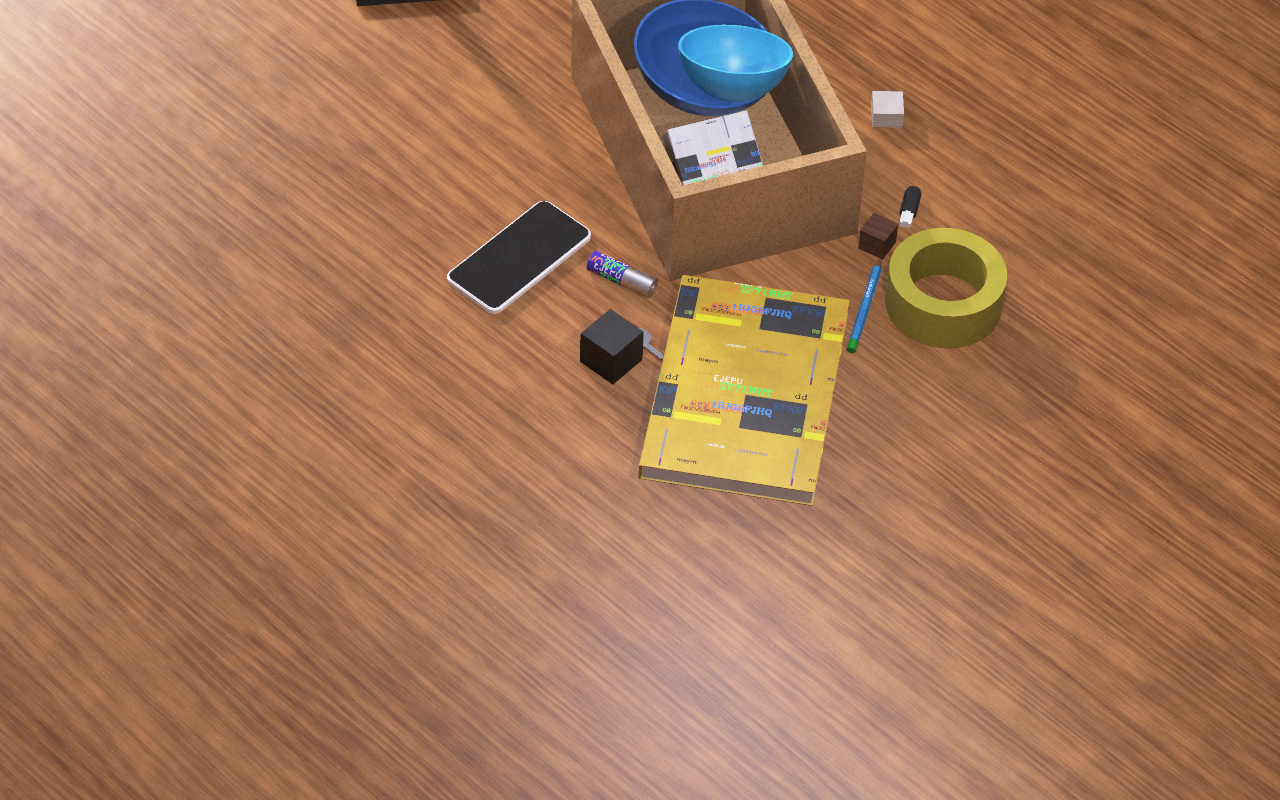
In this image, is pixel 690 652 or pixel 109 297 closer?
pixel 690 652

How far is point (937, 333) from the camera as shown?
3.282m

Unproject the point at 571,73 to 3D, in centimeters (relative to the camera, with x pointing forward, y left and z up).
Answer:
(351.6, 7.1, 33.9)

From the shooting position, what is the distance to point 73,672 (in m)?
3.030

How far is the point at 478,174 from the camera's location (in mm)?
3428

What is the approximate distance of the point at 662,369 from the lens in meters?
3.245

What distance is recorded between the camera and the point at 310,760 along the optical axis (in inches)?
117.24

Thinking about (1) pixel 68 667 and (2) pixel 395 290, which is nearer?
(1) pixel 68 667

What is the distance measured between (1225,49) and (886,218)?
18.29 inches

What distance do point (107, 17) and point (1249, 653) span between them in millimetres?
1368

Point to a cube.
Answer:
(611, 346)

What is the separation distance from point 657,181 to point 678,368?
0.190 meters

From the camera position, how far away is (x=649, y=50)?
342.7 centimetres

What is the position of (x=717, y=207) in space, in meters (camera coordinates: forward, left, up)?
(3.283, -0.075, 0.187)

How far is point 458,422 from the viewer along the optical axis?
10.576ft

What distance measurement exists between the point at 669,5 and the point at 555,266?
0.997 ft

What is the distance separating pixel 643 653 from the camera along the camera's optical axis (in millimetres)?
3059
